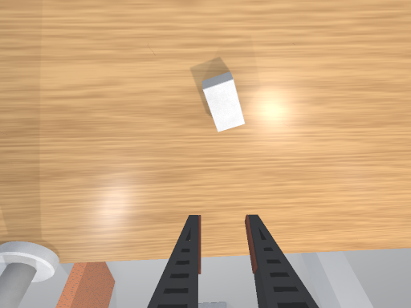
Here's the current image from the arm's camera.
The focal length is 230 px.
Depth-wise, the block at pixel x=223, y=101 or the spot at x=332, y=140: which comes first? block at pixel x=223, y=101
how far away is the spot at x=206, y=280 from the block at pixel x=223, y=101
Give it in inches. 83.8
distance from camera to the spot at x=367, y=89? Give it in inches. 8.9
dist the spot at x=265, y=23 to the spot at x=365, y=246? Give it in inches. 16.1
